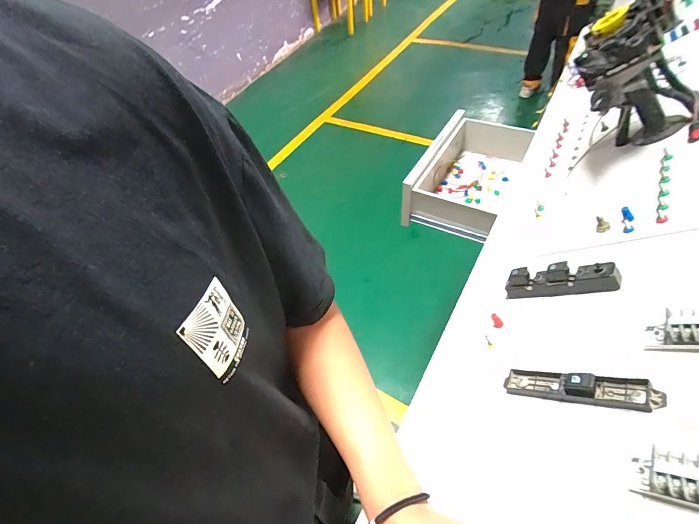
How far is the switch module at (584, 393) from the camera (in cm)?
36.5
